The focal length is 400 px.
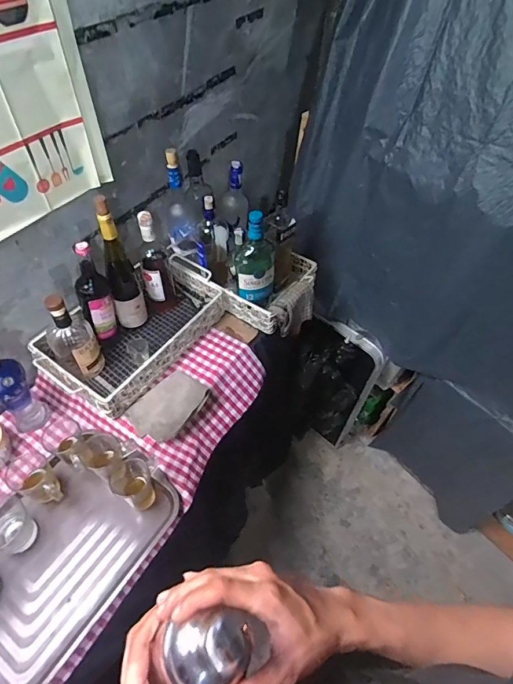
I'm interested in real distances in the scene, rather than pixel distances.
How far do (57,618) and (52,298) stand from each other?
56.8 cm

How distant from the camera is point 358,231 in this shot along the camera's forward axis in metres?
1.07

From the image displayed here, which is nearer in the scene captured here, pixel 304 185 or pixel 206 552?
pixel 304 185

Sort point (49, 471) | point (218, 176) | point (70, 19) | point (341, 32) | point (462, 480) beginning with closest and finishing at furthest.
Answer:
point (70, 19) < point (49, 471) < point (341, 32) < point (218, 176) < point (462, 480)

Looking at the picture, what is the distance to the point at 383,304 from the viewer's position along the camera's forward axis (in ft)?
3.76

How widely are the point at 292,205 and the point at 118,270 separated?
0.53m

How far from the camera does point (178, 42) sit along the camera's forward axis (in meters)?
0.87

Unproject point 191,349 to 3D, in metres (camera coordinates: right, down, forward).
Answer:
(-0.161, 0.018, 1.001)

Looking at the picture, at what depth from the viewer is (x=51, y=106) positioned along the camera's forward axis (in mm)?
708

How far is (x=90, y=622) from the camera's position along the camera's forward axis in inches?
27.72

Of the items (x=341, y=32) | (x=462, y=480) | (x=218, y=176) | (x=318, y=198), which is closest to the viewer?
(x=341, y=32)

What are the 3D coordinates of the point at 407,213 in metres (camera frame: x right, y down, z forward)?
(0.356, -0.301, 0.951)

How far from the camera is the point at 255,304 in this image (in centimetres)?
101.0

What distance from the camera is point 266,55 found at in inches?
44.24

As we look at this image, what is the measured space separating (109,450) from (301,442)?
91.6cm

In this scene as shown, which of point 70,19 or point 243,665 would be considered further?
point 70,19

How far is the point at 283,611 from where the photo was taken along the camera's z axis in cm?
33.5

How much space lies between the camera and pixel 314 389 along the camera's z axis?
1311mm

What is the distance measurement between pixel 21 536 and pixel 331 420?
955 mm

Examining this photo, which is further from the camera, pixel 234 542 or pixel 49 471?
pixel 234 542

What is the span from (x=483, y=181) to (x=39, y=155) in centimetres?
83.8

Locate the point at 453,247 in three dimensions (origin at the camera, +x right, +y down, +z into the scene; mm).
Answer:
(446, -215, 918)

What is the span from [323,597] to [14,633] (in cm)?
61.8
